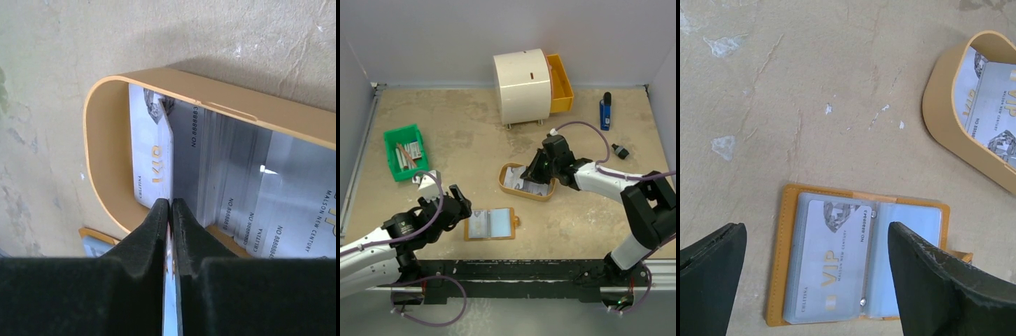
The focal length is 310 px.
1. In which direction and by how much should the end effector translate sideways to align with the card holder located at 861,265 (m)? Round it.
right 0.03
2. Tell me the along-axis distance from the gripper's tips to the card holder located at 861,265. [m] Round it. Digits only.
0.03
